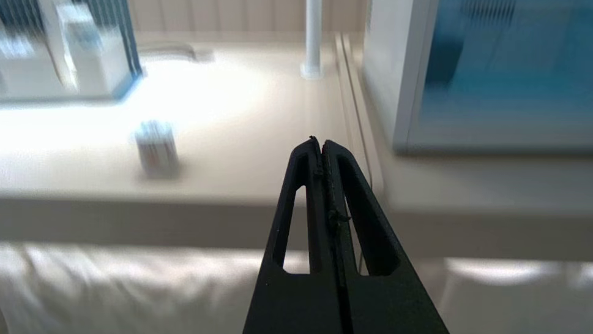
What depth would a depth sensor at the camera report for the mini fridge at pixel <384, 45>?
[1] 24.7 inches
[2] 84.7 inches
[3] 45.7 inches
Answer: 1
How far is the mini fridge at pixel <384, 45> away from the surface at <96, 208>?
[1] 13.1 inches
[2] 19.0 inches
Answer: 2
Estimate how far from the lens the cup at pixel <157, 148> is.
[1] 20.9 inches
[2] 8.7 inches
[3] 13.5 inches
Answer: 1
